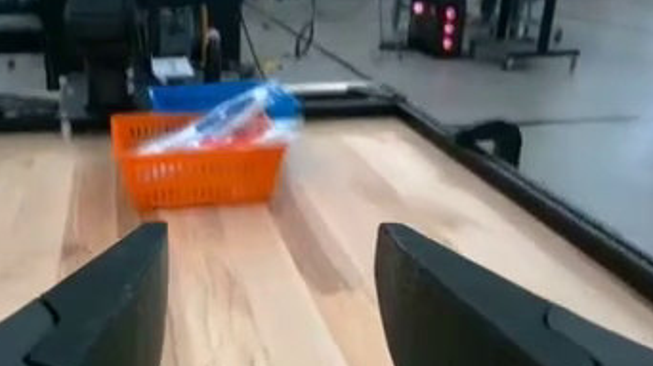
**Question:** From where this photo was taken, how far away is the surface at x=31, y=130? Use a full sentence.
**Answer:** The surface at x=31, y=130 appears at a camera distance of 67.7 centimeters.

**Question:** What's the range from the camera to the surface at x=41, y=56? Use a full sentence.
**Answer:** The camera sees the surface at x=41, y=56 at a depth of 104.2 centimeters.

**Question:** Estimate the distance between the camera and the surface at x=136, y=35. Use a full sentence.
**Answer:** The scene depth at the surface at x=136, y=35 is 69.3 centimeters.

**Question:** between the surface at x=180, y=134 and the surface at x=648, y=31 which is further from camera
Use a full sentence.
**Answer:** Of the surface at x=180, y=134 and the surface at x=648, y=31, the camera is farther from the surface at x=648, y=31.

